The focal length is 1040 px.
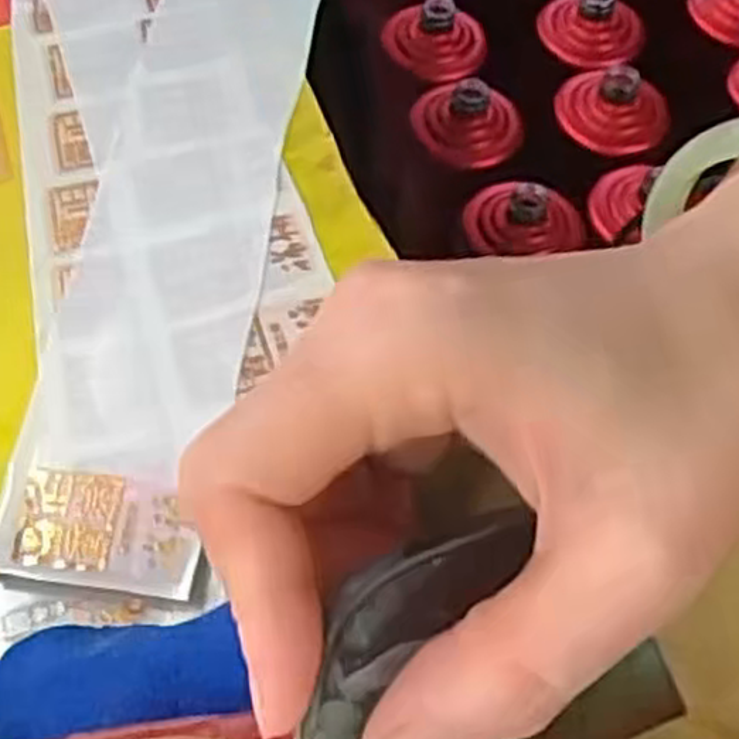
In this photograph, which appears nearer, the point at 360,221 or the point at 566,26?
the point at 360,221

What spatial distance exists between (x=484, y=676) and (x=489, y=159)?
611 millimetres

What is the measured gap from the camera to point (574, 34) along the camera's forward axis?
794 millimetres

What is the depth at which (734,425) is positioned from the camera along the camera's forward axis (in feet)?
0.61

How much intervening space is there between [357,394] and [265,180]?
244mm

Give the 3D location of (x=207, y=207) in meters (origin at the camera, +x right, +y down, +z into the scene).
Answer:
(-0.063, -0.063, 0.397)

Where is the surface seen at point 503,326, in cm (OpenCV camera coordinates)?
(2.2, -0.7, 17.7)

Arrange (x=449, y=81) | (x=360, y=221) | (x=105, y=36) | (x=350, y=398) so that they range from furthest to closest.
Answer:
(x=449, y=81)
(x=105, y=36)
(x=360, y=221)
(x=350, y=398)

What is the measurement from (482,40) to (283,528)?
0.70m

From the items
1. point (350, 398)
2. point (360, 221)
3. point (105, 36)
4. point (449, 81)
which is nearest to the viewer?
point (350, 398)

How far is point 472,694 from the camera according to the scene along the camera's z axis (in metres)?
0.18

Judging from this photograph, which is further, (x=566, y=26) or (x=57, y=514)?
(x=566, y=26)

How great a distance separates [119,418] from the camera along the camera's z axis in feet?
1.16

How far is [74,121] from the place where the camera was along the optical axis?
421 mm

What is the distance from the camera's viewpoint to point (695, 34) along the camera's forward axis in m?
0.83

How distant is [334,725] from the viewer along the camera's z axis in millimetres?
184

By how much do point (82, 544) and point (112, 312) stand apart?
3.51 inches

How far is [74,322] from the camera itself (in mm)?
374

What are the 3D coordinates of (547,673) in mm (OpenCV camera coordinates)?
(29, 50, 176)

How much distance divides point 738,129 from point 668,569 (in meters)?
0.12

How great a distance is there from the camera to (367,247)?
38.5cm

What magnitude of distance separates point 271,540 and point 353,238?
227mm
